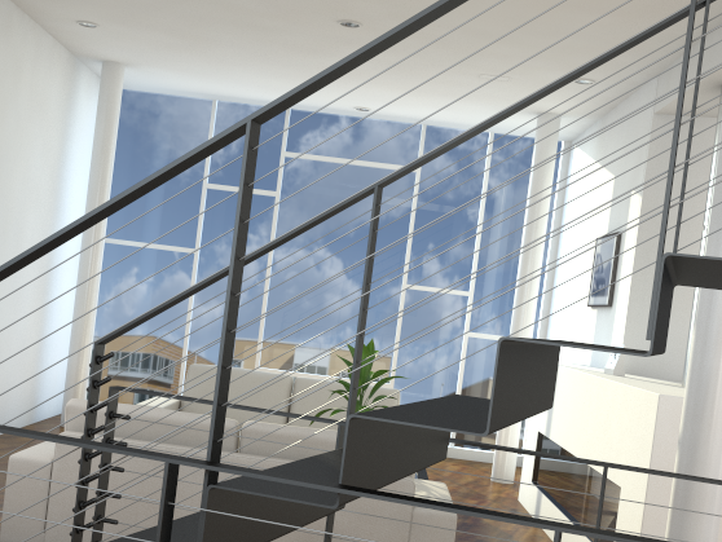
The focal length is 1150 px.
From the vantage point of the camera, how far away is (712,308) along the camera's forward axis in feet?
11.0

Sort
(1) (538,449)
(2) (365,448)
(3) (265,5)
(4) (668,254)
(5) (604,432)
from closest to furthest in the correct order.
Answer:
(4) (668,254)
(2) (365,448)
(5) (604,432)
(3) (265,5)
(1) (538,449)

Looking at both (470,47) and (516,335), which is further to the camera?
(516,335)

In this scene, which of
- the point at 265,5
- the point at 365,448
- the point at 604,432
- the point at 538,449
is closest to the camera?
the point at 365,448

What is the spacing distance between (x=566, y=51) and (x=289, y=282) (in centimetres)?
332

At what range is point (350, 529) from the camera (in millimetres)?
3960

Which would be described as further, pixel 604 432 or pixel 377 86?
pixel 377 86

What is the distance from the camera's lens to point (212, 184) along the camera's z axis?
8.49 meters

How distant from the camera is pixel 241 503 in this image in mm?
2213

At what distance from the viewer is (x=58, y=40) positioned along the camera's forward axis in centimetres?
702

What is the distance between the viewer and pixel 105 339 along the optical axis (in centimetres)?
309

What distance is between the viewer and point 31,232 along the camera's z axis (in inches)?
273

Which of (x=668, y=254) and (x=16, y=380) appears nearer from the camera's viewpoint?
(x=668, y=254)

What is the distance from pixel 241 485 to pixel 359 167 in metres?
6.56

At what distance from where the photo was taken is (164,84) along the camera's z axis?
812cm

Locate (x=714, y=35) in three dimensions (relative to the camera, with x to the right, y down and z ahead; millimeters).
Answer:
(1526, -1013, 5086)

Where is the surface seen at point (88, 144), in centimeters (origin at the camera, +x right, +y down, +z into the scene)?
(-191, -89, 805)

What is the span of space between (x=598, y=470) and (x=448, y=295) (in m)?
3.77

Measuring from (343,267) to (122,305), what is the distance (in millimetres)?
1674

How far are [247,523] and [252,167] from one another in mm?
709

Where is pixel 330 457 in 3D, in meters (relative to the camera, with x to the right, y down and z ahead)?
(-0.07, 0.43, 2.62)

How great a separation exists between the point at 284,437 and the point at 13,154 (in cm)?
317

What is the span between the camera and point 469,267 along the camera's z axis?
8.51 meters
